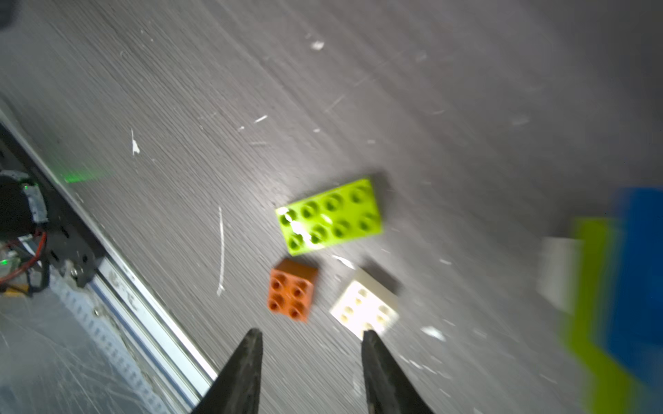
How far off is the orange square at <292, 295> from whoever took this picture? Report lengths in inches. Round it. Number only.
6
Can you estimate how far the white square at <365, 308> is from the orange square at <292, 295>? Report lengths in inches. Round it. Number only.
2
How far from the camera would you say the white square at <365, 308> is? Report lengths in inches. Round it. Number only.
6
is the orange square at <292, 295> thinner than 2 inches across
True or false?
true
